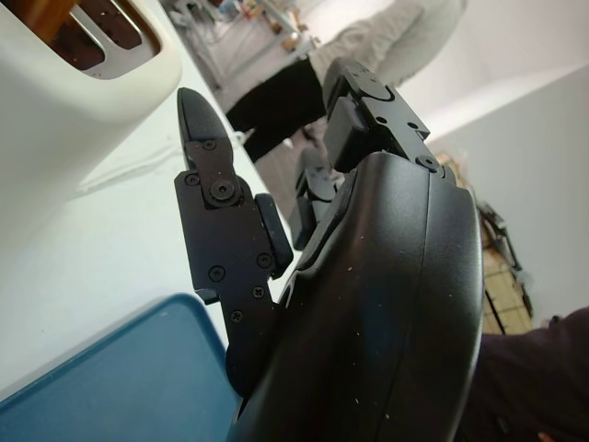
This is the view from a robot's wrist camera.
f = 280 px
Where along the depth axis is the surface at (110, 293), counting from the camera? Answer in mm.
242

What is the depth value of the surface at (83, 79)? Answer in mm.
106

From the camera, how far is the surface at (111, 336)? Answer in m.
0.224

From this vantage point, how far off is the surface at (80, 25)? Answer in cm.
11.2

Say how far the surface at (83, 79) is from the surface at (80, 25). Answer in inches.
1.1

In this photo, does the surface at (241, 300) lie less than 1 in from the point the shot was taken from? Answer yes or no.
No.

